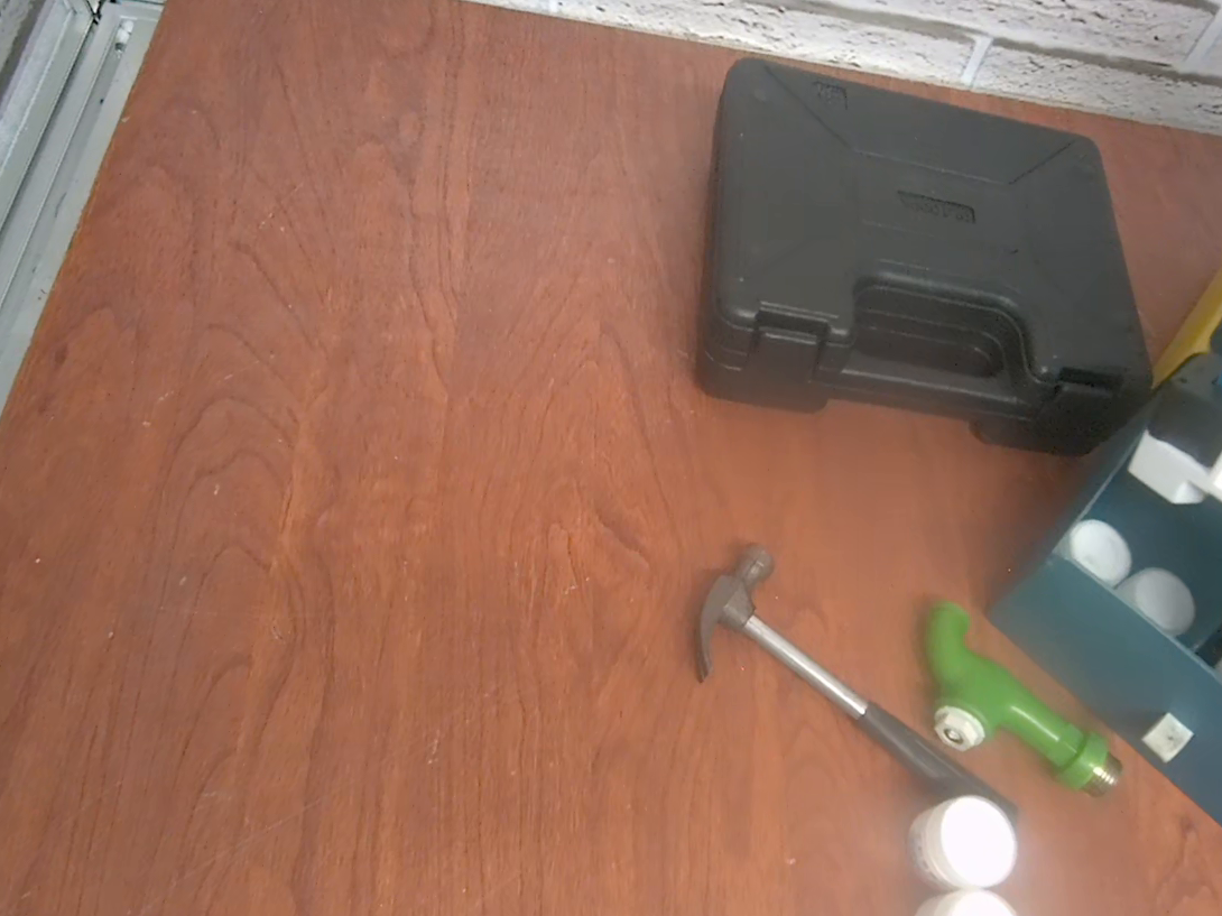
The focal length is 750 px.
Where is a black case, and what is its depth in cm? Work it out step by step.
Position in the image: (915, 242)
Opposite edges: (711, 224), (1132, 293)
Apparent size = √((1132 − 711)² + (293 − 224)²) = 427 px
Actual size ≈ 22.3 cm
Distance from the camera = focal length × actual size ÷ apparent size = 750 × 22.3 ÷ 427 = 39.2 cm
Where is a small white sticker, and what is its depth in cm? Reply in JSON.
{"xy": [1169, 733], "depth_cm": 34.3}
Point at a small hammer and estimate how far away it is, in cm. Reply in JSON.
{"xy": [728, 607], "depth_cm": 34.8}
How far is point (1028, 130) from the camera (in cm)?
44.1
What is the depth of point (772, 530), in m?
0.383
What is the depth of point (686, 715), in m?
0.340
